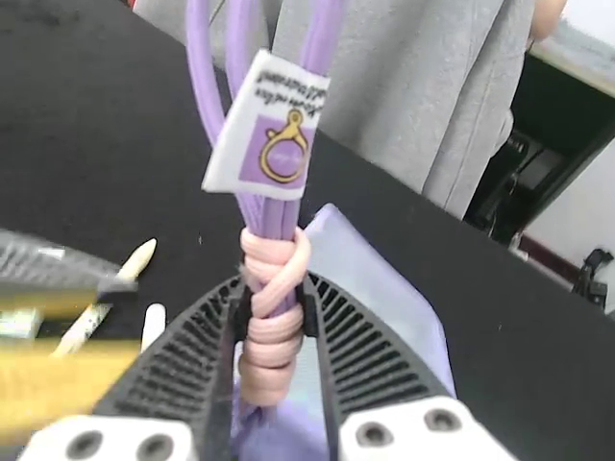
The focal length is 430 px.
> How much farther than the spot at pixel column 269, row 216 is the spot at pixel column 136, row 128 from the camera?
Looks like 28cm.
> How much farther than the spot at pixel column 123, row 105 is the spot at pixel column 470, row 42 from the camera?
Looks like 10cm.
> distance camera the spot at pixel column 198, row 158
About 39cm.
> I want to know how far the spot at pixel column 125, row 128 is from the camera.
Maybe 38cm.
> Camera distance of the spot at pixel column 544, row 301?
Roughly 41cm from the viewpoint.
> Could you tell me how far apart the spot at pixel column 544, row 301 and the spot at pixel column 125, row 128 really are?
approx 42cm
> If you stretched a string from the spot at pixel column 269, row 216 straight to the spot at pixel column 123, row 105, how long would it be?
About 36cm apart.
